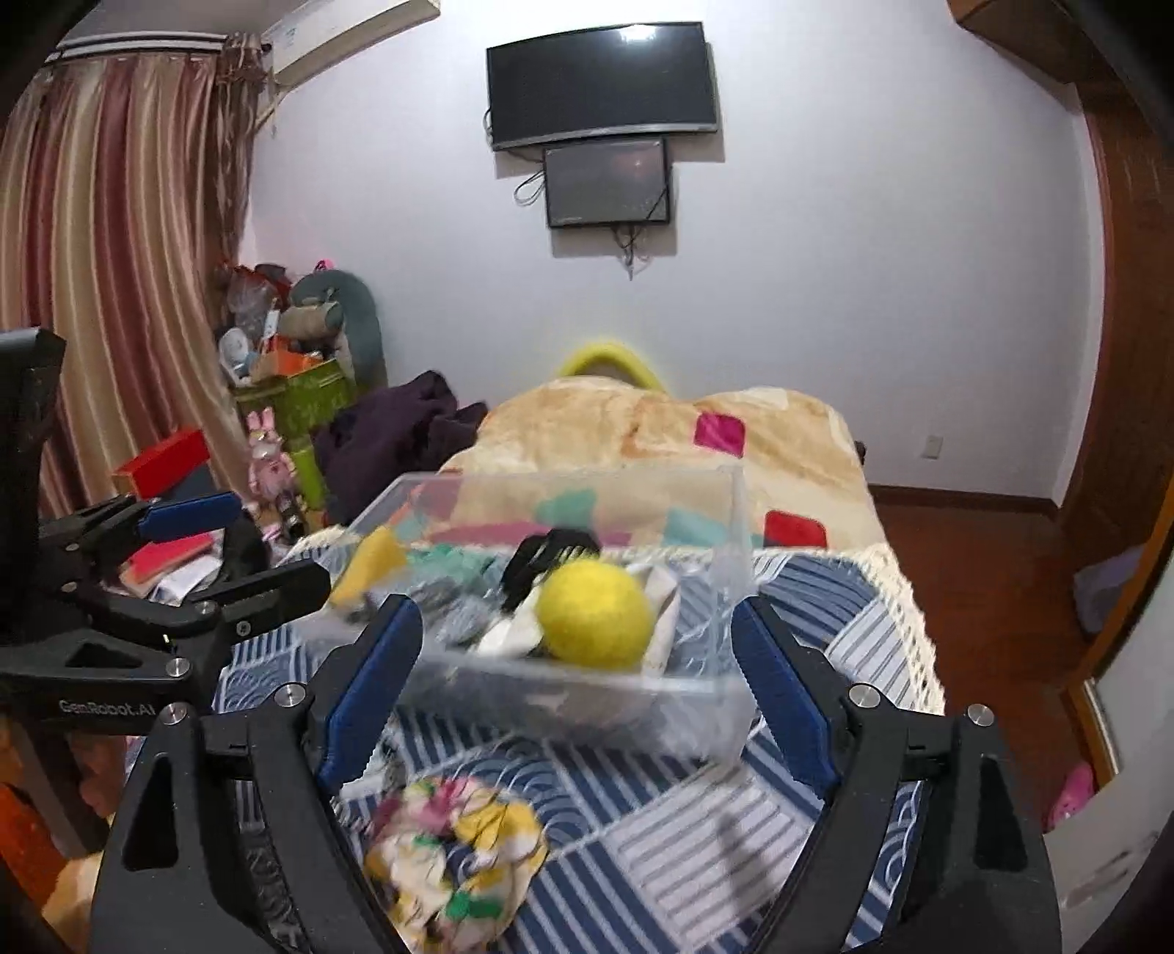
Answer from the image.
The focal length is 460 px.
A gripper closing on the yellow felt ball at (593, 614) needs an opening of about 2 in.
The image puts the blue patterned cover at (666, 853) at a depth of 6 in.
